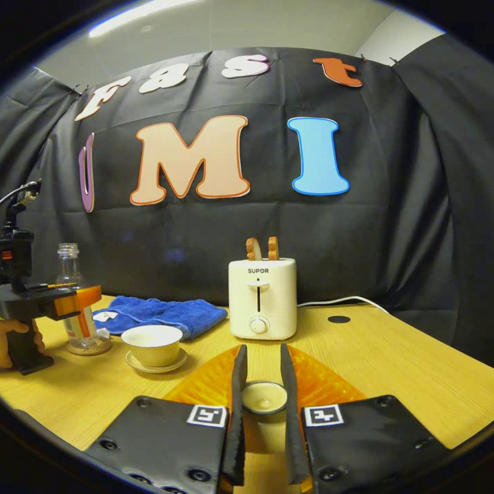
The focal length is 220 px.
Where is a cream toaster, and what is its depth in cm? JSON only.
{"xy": [263, 298], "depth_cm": 37.6}
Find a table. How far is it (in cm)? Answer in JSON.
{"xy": [411, 374], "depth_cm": 20.6}
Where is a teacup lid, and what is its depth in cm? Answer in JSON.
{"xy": [263, 396], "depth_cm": 9.8}
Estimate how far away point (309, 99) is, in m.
0.573
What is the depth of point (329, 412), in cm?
6.0
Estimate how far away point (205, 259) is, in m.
0.619
